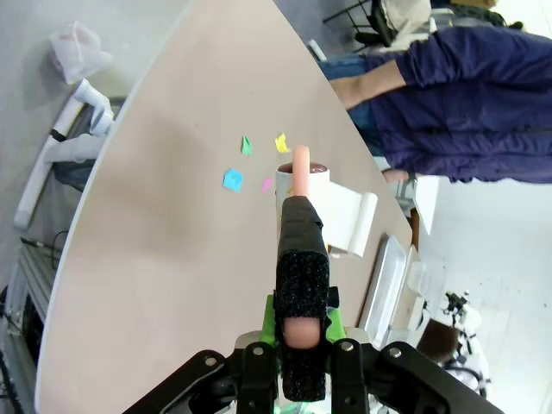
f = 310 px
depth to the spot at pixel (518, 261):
271.3 centimeters
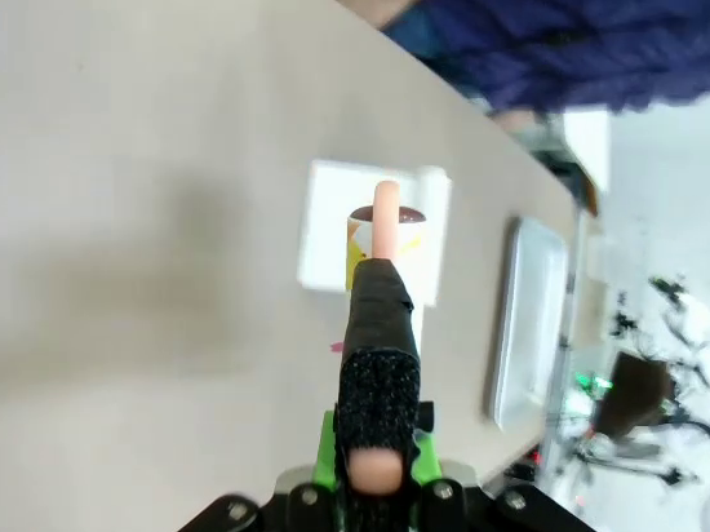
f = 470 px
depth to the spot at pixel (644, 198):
305.6 centimeters
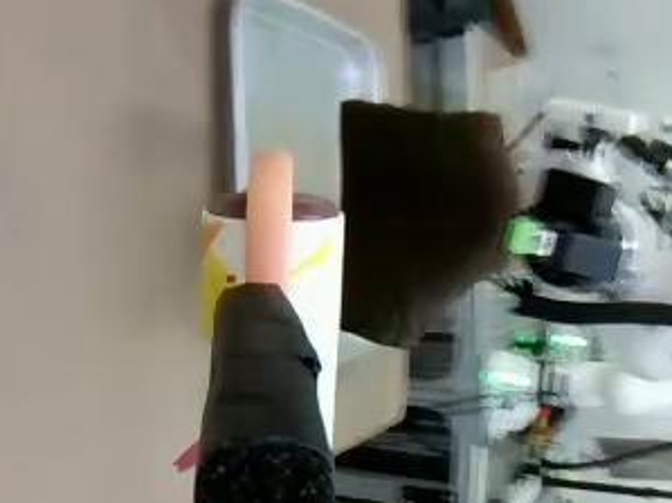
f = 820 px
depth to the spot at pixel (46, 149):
47.0 centimeters
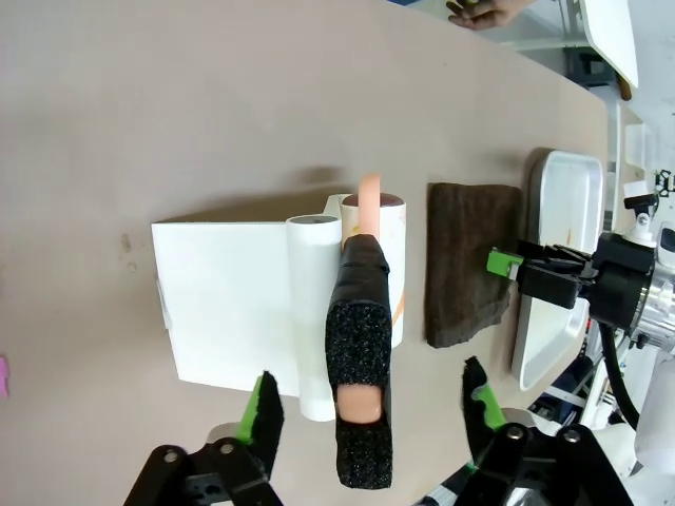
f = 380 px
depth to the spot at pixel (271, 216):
26.7 centimeters
